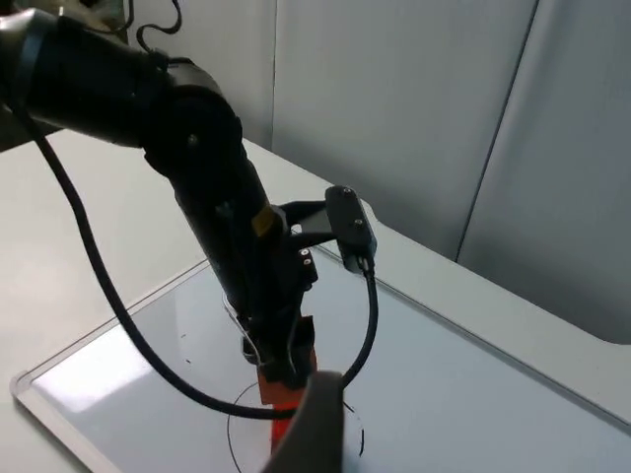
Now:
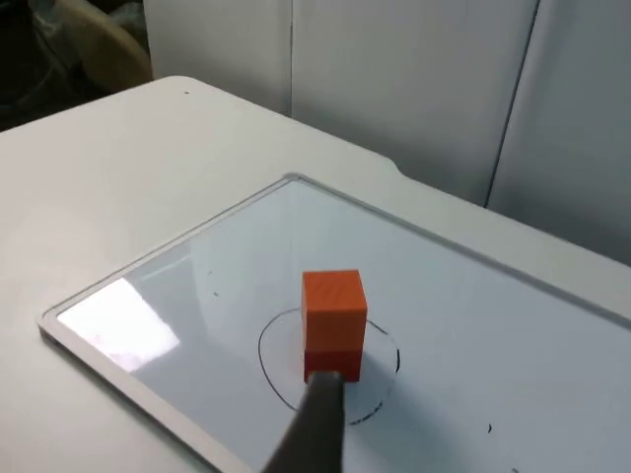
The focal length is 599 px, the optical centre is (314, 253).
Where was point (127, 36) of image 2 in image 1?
[108, 32]
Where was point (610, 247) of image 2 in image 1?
[575, 308]
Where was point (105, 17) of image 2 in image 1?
[87, 11]
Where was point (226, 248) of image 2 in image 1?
[200, 306]
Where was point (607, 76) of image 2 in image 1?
[580, 152]
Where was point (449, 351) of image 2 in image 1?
[412, 430]
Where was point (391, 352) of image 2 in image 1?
[357, 433]
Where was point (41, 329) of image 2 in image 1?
[15, 397]
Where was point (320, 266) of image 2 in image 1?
hidden
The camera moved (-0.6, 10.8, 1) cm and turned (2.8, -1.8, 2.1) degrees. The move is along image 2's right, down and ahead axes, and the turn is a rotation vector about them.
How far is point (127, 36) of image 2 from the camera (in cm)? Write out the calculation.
In image 1: (108, 32)
Lens distortion: small
Corrected for the turn = (108, 32) rotated by (-2.8, 1.8, -2.1) degrees = (125, 74)
Disparity in y = 74 − 36 = 38 px
Pixels from centre = 74 − 253 = -179 px
Depth = (focal length × move down − pixels from centre × move ahead) / disparity = (599 × 10.8 − (-179) × 1) / 38 = (6469.2 − (-179)) / 38 = 6648.2 / 38 = 175.0 cm
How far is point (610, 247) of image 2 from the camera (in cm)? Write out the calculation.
In image 1: (575, 308)
Lens distortion: small
Corrected for the turn = (575, 308) rotated by (-2.8, 1.8, -2.1) degrees = (602, 329)
Disparity in y = 329 − 247 = 82 px
Pixels from centre = 329 − 253 = 76 px
Depth = (focal length × move down − pixels from centre × move ahead) / disparity = (599 × 10.8 − 76 × 1) / 82 = (6469.2 − 76) / 82 = 6393.2 / 82 = 78.0 cm
